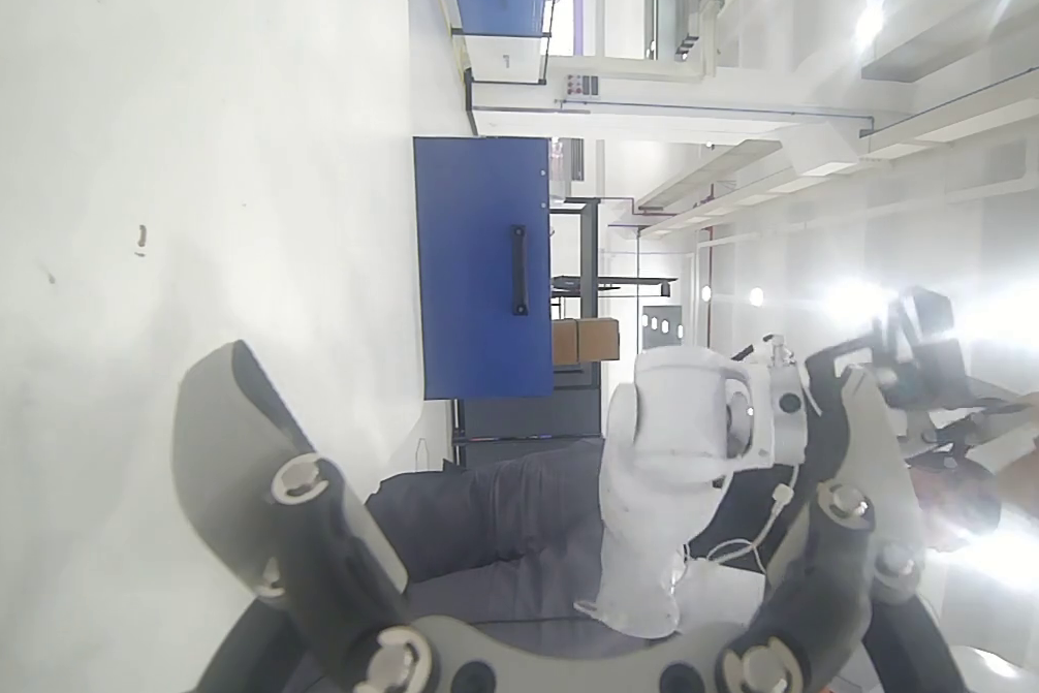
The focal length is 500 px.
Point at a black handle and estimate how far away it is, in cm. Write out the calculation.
Position in the image: (515, 230)
Edges: (519, 224), (520, 315)
Size in pixels = √((520 − 519)² + (315 − 224)²) = 91 px
True size ≈ 13.7 cm
Distance = focal length × true size / size in pixels = 500 × 13.7 / 91 = 75.3 cm
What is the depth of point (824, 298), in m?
6.246
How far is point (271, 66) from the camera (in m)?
0.269
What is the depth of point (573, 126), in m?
6.066
